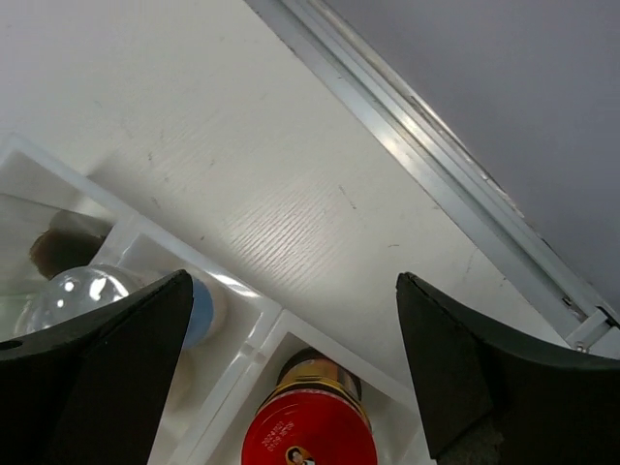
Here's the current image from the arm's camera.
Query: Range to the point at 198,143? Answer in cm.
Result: 35.0 cm
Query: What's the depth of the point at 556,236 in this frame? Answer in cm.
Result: 33.1 cm
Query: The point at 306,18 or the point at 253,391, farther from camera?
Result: the point at 306,18
